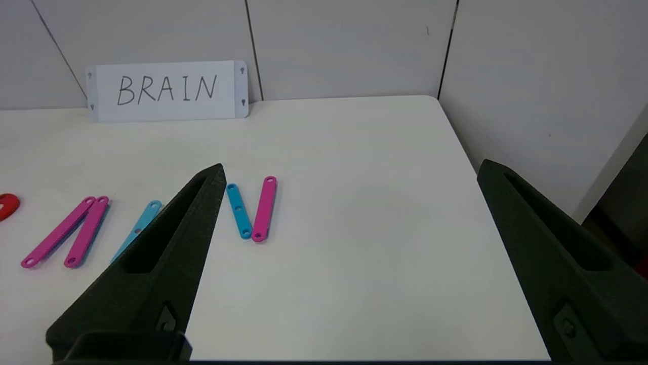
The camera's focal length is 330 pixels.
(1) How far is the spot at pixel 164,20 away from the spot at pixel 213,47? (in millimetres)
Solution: 97 millimetres
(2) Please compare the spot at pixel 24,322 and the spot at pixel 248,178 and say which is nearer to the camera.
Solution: the spot at pixel 24,322
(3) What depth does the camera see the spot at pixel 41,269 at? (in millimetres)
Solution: 431 millimetres
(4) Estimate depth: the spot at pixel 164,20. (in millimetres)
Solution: 621 millimetres
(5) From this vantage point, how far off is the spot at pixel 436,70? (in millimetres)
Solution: 689 millimetres
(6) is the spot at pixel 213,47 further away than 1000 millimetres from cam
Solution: no
